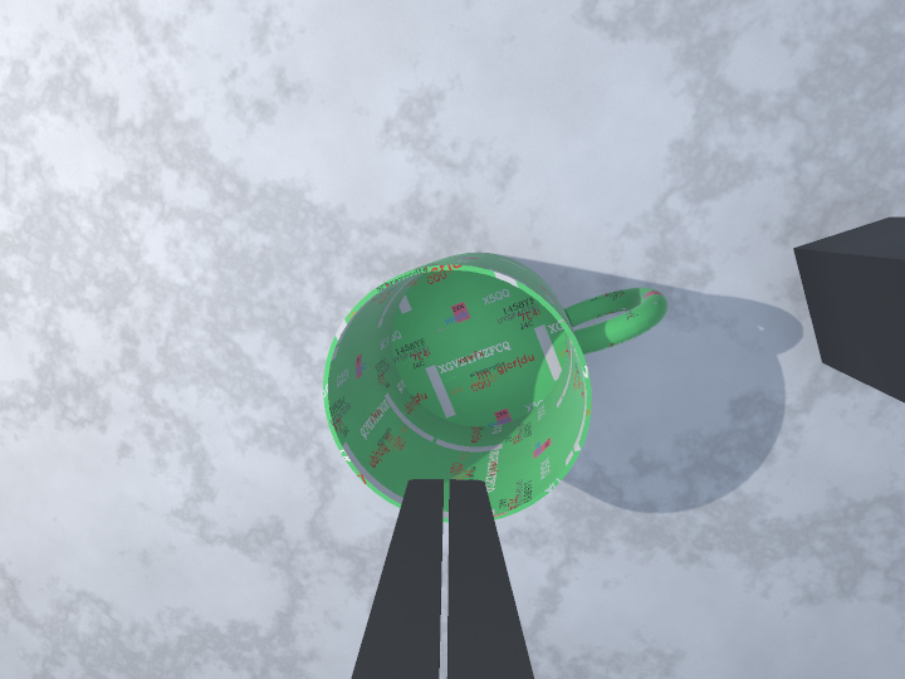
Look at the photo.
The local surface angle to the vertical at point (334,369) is 1°.
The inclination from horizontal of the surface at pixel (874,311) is 90°.
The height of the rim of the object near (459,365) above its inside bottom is 9 cm.
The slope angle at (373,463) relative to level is 90°.
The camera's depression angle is 75°.
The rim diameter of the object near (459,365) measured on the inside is 9 cm.
